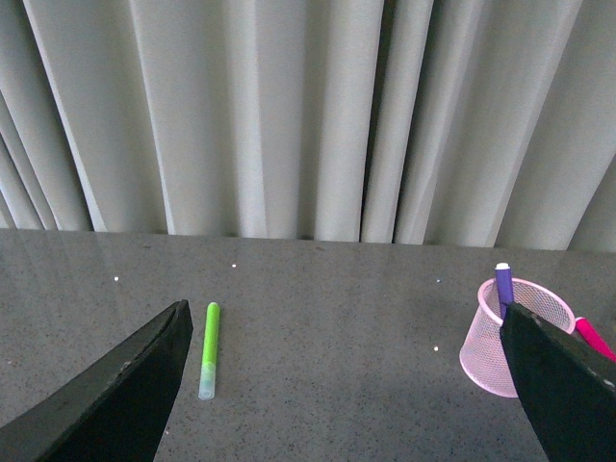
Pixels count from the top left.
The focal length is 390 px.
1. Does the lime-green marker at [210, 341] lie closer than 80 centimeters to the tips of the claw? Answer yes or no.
Yes
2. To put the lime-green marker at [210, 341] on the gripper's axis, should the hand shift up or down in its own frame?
down
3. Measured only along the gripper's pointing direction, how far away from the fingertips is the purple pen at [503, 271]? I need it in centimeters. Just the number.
25.6
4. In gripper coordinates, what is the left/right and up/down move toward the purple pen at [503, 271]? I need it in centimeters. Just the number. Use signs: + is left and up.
-20.0, -16.6
